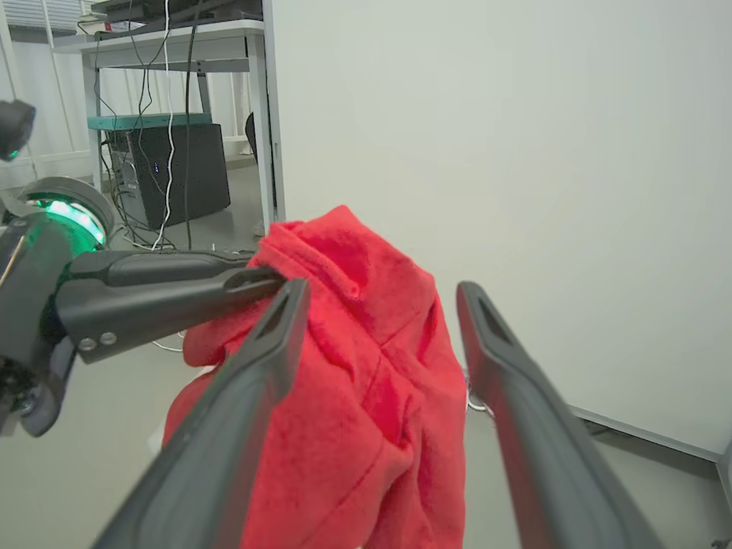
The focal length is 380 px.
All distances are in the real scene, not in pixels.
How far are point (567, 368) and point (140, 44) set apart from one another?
1.40 meters

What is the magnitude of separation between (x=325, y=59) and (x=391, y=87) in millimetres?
152

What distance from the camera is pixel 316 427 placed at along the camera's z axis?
118 millimetres

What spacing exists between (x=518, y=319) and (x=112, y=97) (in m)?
2.08

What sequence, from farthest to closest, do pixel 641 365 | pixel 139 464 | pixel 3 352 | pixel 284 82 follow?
1. pixel 284 82
2. pixel 139 464
3. pixel 641 365
4. pixel 3 352

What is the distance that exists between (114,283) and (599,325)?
690 millimetres

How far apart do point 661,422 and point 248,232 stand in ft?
5.96

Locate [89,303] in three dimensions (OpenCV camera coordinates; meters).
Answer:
(-0.090, 0.009, 0.124)

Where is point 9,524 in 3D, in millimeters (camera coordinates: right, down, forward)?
(-564, 396, 579)

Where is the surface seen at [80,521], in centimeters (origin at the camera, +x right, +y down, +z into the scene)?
(-45.3, 39.1, 59.0)

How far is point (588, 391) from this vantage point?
668 millimetres

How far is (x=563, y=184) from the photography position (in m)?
0.57

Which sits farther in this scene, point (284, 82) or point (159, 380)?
point (159, 380)

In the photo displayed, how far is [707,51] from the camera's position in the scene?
42.6cm

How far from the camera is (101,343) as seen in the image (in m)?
0.13

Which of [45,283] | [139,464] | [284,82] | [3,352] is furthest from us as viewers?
[284,82]

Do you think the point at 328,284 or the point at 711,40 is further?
the point at 711,40

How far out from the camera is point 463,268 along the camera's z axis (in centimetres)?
71.4

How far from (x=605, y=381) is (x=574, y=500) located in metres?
0.74

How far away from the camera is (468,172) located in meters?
0.65

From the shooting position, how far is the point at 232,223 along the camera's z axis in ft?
6.90

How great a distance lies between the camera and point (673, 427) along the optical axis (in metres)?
0.61

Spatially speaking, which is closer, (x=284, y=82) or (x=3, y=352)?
(x=3, y=352)
